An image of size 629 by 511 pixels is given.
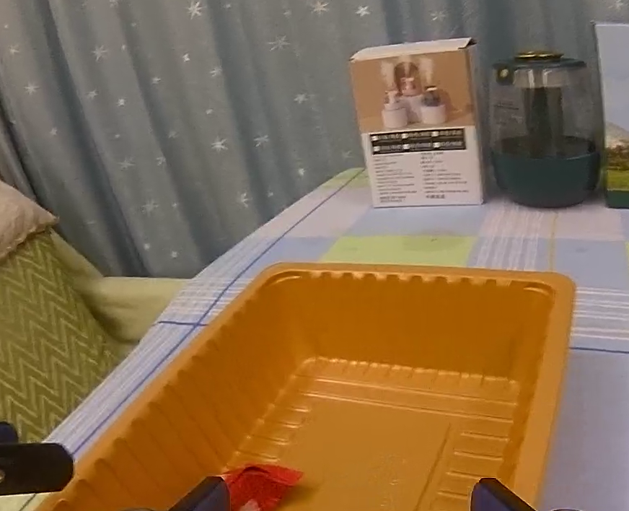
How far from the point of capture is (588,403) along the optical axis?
28.4 centimetres

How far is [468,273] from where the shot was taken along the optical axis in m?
0.327

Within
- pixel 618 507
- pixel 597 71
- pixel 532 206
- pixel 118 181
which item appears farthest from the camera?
pixel 118 181

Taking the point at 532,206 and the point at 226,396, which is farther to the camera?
the point at 532,206

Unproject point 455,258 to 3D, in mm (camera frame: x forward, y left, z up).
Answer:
(484, -128, -1)

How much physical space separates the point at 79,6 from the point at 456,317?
107.4 cm

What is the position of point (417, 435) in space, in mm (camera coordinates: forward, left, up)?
(296, -59, -103)

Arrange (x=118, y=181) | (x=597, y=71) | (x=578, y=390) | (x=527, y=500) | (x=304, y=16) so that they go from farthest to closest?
(x=118, y=181), (x=304, y=16), (x=597, y=71), (x=578, y=390), (x=527, y=500)

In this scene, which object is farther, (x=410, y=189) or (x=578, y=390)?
(x=410, y=189)

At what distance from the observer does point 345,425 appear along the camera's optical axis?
319 mm

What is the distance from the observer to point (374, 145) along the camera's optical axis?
619 mm

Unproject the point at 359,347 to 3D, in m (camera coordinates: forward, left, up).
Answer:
(0.370, -0.031, -0.063)

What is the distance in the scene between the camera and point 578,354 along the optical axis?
326 mm

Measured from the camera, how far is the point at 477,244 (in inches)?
19.79

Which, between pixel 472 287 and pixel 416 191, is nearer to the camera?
pixel 472 287

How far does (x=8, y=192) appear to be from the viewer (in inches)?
40.54

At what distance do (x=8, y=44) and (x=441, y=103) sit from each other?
3.527 ft

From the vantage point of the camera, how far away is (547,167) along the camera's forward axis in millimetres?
533

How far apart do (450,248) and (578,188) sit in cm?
17.0

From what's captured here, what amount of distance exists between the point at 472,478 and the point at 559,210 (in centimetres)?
37.8

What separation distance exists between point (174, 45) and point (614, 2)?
716 mm

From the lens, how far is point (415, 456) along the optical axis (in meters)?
0.281

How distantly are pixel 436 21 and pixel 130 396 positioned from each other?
2.117 feet
